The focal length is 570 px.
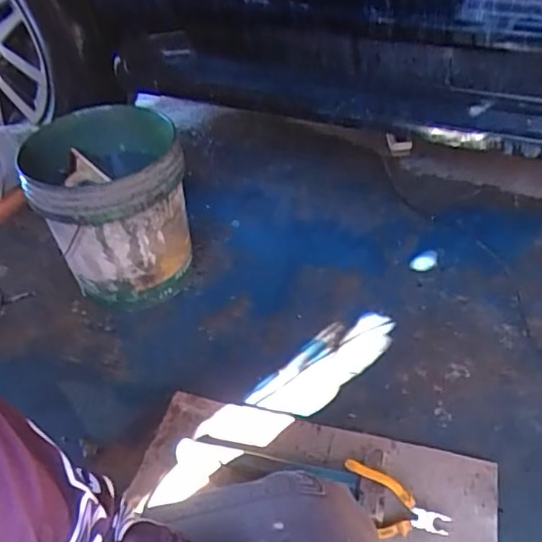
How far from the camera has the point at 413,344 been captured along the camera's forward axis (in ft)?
3.586

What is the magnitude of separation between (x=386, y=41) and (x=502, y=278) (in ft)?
1.835

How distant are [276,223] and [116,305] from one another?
1.435ft

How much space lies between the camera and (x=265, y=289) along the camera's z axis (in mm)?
1220

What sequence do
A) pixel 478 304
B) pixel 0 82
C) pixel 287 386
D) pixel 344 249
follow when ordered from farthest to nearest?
pixel 0 82 > pixel 344 249 > pixel 478 304 > pixel 287 386

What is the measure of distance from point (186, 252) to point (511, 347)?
26.52 inches

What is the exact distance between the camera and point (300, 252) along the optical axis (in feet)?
4.228

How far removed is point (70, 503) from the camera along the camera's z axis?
319mm

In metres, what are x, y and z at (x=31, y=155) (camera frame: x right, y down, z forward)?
(-0.476, -0.230, 1.135)

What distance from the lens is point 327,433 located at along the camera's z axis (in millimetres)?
928

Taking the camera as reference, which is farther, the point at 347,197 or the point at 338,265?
the point at 347,197

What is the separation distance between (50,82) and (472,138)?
3.138 feet

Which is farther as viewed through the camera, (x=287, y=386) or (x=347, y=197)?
(x=347, y=197)

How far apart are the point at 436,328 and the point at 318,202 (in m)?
0.480

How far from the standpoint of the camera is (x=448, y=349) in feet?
3.548

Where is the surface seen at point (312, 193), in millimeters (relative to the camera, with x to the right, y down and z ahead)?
(106, -200, 1471)

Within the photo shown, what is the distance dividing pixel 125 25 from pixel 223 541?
104.9 centimetres

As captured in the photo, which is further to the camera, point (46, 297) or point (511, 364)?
point (46, 297)

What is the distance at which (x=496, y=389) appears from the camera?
1013mm

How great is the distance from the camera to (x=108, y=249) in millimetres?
1056

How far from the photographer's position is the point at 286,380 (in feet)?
3.421

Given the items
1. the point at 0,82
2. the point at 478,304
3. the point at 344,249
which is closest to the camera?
the point at 478,304

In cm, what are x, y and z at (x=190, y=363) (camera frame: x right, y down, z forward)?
(-15.6, 17.9, 110.3)
